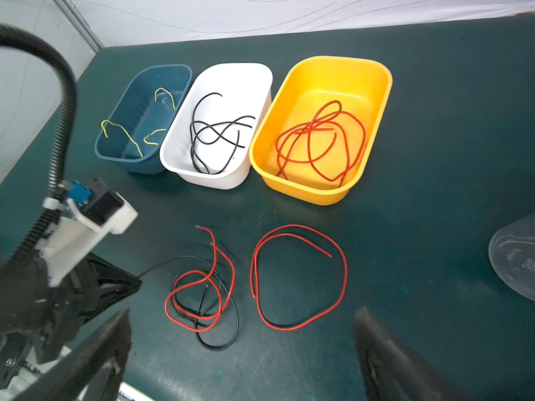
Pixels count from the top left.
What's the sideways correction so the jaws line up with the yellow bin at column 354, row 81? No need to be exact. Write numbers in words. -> right eight inches
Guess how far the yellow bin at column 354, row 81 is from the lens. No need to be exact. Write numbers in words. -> sixteen inches
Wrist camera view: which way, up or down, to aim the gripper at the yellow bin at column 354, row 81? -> up
